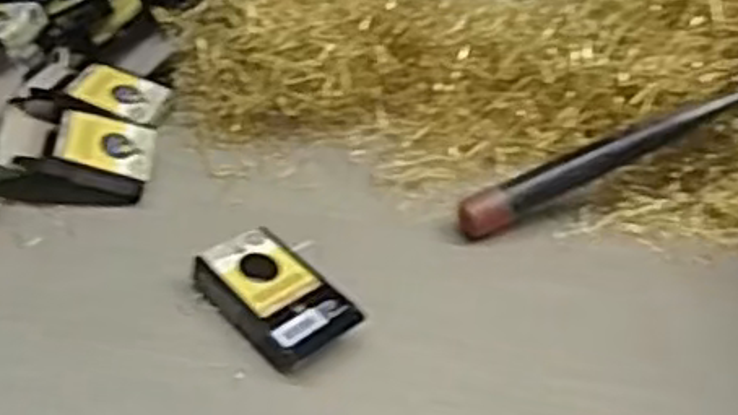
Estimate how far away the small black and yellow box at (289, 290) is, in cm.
60.2
